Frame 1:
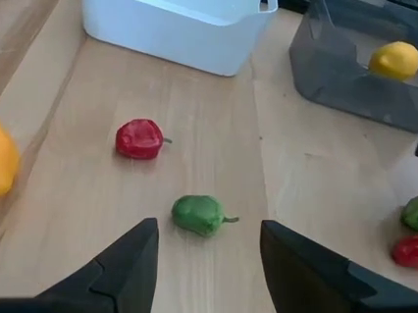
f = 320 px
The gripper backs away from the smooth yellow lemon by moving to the left.
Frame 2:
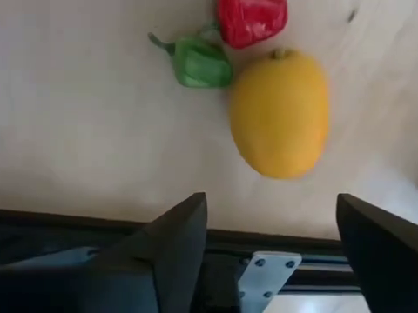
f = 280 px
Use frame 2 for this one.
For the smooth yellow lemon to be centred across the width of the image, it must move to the left.
